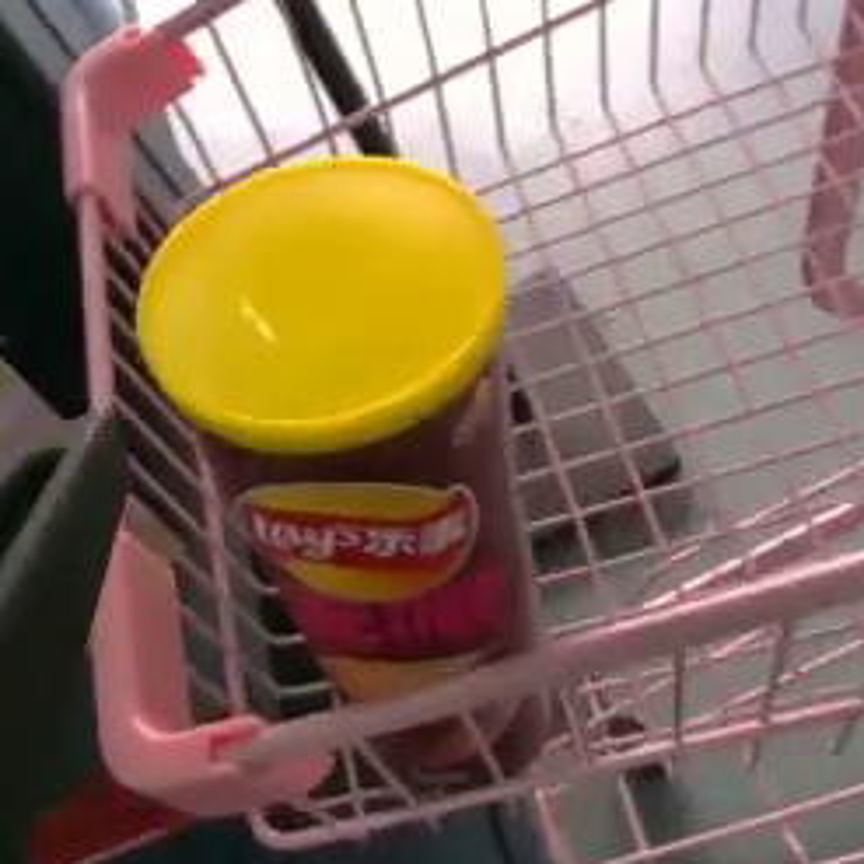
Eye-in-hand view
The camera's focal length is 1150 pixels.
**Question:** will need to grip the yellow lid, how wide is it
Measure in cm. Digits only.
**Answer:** 6.9

